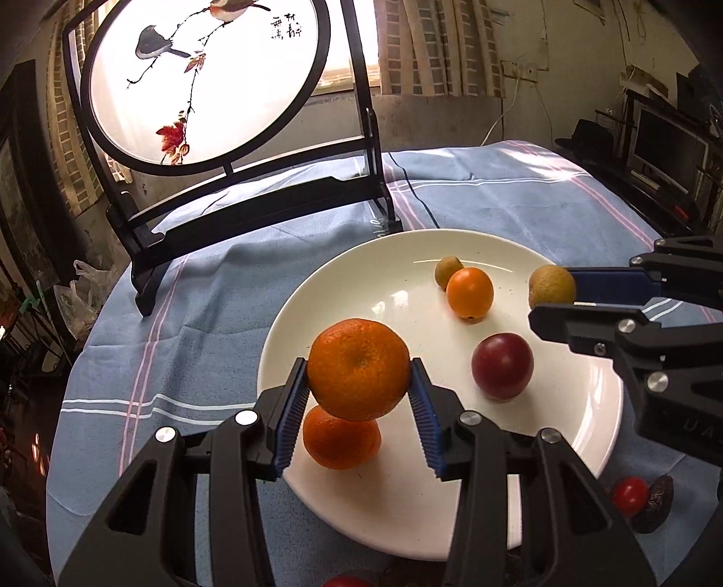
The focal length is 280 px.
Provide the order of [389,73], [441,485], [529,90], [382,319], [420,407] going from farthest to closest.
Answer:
[529,90] > [389,73] > [382,319] > [441,485] > [420,407]

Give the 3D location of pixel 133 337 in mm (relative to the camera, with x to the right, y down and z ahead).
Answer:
(-275, 50, 256)

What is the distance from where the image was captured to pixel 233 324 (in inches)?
9.89

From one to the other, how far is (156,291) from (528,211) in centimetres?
52.7

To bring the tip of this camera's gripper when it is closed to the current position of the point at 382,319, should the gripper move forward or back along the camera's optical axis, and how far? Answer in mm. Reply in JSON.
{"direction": "forward", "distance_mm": 90}

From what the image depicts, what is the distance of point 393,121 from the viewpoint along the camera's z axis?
0.852 meters

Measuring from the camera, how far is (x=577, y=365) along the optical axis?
15.4 cm

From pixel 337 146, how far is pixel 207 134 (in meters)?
0.150

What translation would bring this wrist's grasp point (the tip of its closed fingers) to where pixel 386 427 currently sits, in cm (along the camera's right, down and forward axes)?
(1.8, 4.7, 2.9)

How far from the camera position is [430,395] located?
0.291ft

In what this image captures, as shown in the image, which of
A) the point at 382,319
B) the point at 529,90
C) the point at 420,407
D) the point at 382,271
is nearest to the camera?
the point at 420,407

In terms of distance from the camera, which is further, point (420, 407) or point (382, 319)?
point (382, 319)

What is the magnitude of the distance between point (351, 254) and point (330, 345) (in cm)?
14.5

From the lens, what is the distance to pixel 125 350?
0.240 meters

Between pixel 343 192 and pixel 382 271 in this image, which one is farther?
pixel 343 192

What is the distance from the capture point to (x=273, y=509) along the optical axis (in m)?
0.129

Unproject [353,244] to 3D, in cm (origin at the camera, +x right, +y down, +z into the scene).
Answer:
(-0.5, -6.0, 31.5)

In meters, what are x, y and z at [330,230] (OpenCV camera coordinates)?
(-0.035, -0.084, 0.345)

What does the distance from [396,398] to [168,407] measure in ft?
0.623

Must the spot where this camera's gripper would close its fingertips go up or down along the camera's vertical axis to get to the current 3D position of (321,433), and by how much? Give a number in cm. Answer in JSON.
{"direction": "down", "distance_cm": 3.4}

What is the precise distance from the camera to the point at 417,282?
9.47 inches

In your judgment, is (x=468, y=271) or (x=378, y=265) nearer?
(x=468, y=271)

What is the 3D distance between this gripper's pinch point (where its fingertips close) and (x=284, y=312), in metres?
0.093

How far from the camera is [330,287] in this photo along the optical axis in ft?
0.751

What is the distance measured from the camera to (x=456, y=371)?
0.179 m

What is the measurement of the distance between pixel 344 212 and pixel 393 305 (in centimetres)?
19.0

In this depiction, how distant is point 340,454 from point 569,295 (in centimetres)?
13.3
